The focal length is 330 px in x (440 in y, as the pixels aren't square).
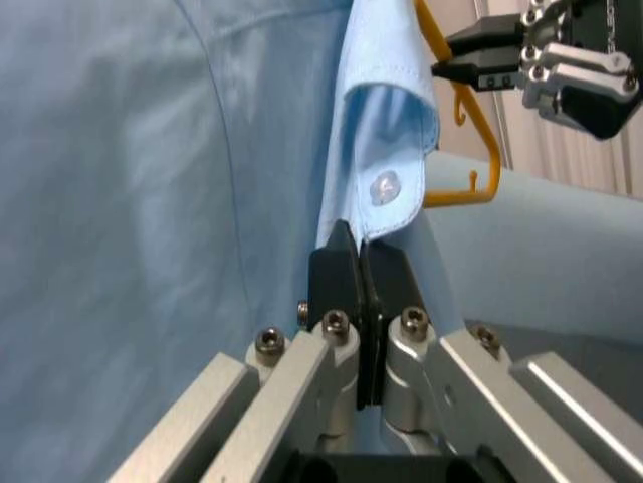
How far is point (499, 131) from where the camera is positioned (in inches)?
43.02

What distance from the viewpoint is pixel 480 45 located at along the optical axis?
253mm

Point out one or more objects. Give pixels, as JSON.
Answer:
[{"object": "white button", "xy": [384, 187]}, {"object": "hanger", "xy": [493, 161]}]

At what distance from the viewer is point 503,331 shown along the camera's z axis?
2.405 ft
